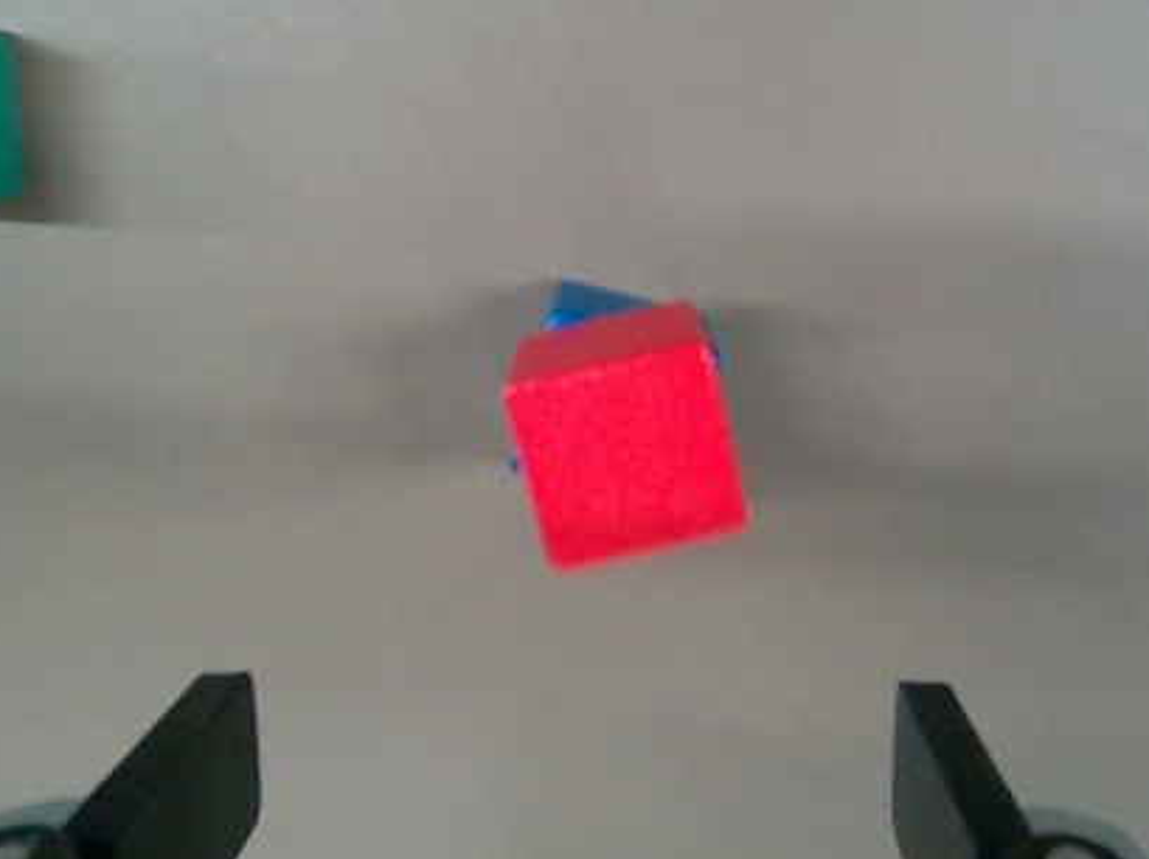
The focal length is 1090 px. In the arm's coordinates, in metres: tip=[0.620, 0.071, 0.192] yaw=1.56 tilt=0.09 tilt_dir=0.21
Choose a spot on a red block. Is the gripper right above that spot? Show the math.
Red block: at (611, 400)
Spot straight below the gripper: (601, 481)
Gap right in the image ≈ 0.003 m
Gap up in the image ≈ 0.020 m
Image right, in the arm's axes = (cos(yaw), sin(yaw)) = (cos(1.56), sin(1.56)) = (0.011, 1.000)
Image up, in the arm's axes = (-sin(yaw), cos(yaw)) = (-1.000, 0.011)
Move = gap right × image right + gap up × image up = 0.003 × (0.011, 1.000) + 0.020 × (-1.000, 0.011) = (-0.020, 0.003) m
Goal = tip + move = (0.620, 0.071) + (-0.020, 0.003) = (0.600, 0.074) m
Distance to move = √((-0.020)² + 0.003²) = 0.02022 m
Lined up (within 0.02 m)? 0.02022 ≥ 0.02, so no
